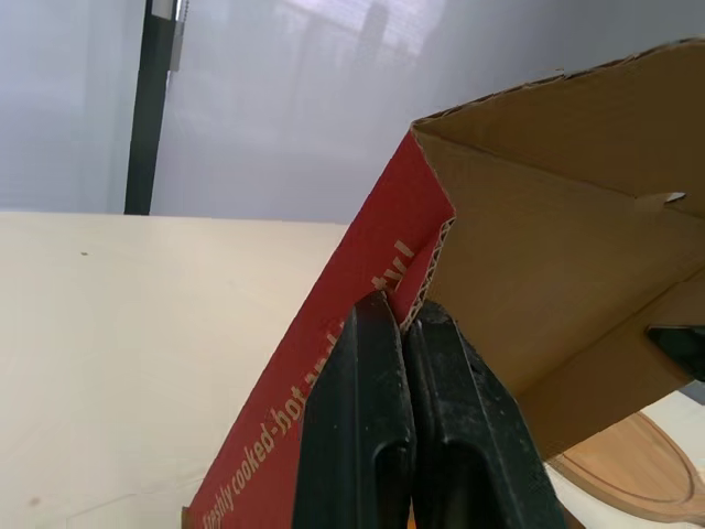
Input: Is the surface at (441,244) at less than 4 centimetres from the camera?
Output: no
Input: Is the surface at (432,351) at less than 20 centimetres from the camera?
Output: yes
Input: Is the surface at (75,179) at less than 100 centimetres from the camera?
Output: yes
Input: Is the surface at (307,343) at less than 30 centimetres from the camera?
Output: yes
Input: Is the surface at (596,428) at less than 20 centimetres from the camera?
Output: no
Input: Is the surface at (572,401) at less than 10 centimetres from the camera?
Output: no
